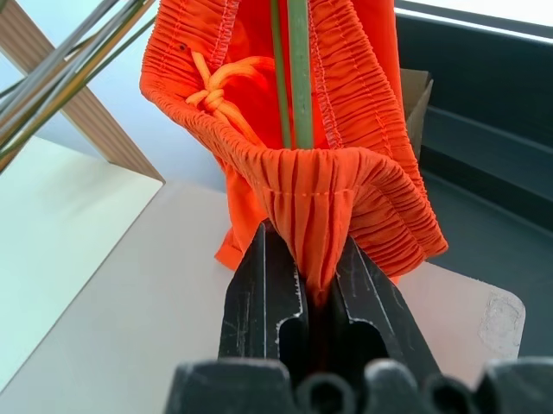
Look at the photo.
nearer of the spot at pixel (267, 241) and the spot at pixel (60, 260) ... the spot at pixel (267, 241)
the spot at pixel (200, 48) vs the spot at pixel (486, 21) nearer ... the spot at pixel (200, 48)
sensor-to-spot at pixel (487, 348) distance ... 0.257 meters
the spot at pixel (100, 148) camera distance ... 0.486 meters
